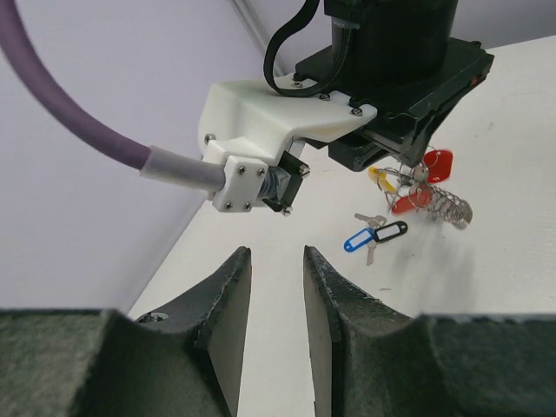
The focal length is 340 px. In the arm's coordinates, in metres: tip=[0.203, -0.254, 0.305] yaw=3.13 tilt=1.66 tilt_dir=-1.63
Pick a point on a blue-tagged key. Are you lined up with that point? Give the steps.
Blue-tagged key: at (360, 239)
Spot straight below the gripper: (278, 253)
Gap right in the picture ≈ -0.027 m (measured in the arm's xy plane; from this camera angle, the point appears right of the landing spot)
Gap up in the picture ≈ 0.226 m
Picture right, in the arm's axes = (cos(yaw), sin(yaw)) = (cos(3.13), sin(3.13)) = (-1.000, 0.012)
Picture up, in the arm's axes = (-sin(yaw), cos(yaw)) = (-0.012, -1.000)
Move = gap right × picture right + gap up × picture up = -0.027 × (-1.000, 0.012) + 0.226 × (-0.012, -1.000) = (0.024, -0.226) m
New position = tip + move = (0.203, -0.254) + (0.024, -0.226) = (0.227, -0.480) m
Distance to move = √(0.024² + (-0.226)²) = 0.227 m
Lined up (within 0.02 m)? 0.227 ≥ 0.02, so no
